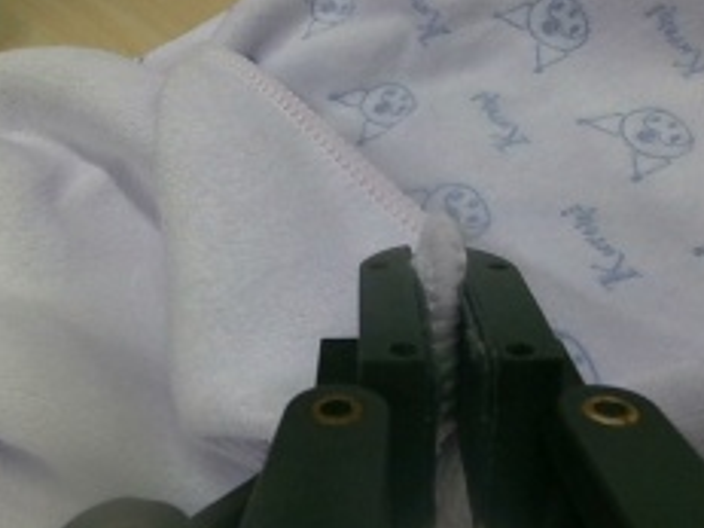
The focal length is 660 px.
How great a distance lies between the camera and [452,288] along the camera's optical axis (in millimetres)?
114

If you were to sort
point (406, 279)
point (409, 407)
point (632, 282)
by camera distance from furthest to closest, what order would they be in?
point (632, 282) → point (406, 279) → point (409, 407)

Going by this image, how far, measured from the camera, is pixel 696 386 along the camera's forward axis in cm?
12.3

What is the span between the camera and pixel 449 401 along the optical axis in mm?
98

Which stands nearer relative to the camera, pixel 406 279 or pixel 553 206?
pixel 406 279

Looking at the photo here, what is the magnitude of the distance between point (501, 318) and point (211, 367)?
93mm

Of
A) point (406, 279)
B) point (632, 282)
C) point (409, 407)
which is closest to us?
point (409, 407)

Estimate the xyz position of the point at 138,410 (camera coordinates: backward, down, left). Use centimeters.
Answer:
(-17.7, 3.9, 5.6)

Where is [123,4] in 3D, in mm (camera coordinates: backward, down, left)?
(-317, -123, 108)

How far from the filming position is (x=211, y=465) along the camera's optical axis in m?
0.164

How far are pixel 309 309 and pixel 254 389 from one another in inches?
0.93

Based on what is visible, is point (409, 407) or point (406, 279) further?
point (406, 279)

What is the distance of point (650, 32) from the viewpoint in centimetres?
20.1

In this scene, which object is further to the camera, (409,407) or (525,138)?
(525,138)

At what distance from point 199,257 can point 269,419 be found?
0.168ft

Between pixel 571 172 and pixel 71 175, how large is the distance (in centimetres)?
15.4

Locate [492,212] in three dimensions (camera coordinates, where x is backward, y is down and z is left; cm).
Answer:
(-18.8, -1.5, -4.0)

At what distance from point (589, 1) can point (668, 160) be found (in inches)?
2.51

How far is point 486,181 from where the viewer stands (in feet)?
0.639

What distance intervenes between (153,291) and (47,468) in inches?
2.15

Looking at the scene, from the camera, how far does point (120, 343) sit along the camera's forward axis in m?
0.187

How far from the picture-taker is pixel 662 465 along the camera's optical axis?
62mm

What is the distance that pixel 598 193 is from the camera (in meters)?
0.182
